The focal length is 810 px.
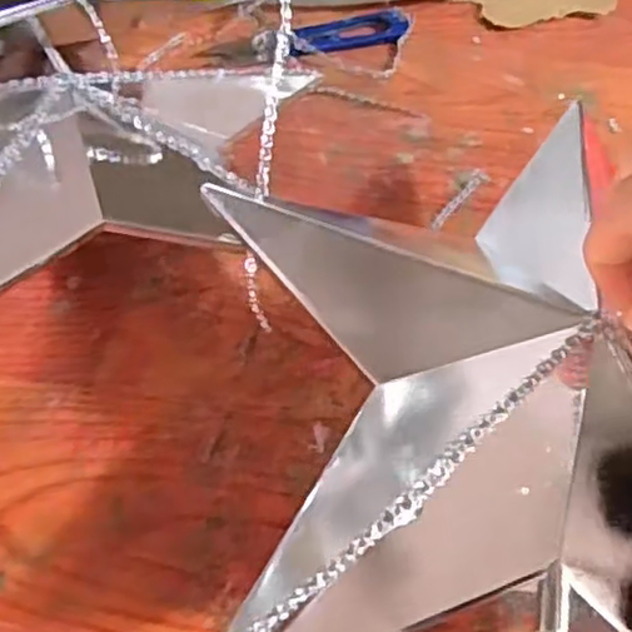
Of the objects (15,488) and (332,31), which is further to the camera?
(332,31)

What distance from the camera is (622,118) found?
0.429 meters

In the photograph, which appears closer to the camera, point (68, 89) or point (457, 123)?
point (68, 89)

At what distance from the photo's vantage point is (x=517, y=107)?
1.419 feet

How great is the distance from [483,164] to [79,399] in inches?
8.72

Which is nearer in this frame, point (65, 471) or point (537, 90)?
point (65, 471)

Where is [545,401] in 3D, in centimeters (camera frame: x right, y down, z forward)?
(6.4, 2.3, 22.4)

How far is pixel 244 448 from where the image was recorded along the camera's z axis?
313 mm

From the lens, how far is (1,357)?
33.6 cm

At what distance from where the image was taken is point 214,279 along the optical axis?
0.360 meters

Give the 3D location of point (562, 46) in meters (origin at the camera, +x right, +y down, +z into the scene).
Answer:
(0.149, -0.163, 0.465)

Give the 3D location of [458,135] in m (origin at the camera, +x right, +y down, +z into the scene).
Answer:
(0.076, -0.096, 0.416)

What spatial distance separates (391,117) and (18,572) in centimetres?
27.1

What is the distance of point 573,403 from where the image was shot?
22.3 centimetres

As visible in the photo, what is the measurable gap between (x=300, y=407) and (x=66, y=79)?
0.166 metres

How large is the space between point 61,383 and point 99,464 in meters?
0.039

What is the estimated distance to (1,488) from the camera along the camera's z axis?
1.003 ft

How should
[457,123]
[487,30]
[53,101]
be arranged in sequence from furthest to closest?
[487,30] > [457,123] > [53,101]

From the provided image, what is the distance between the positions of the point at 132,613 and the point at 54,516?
4.4 centimetres

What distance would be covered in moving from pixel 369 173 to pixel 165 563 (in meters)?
0.199

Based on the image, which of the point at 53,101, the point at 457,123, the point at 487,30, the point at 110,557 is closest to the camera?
the point at 110,557

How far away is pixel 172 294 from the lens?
353 millimetres

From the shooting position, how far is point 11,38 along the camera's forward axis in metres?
0.432
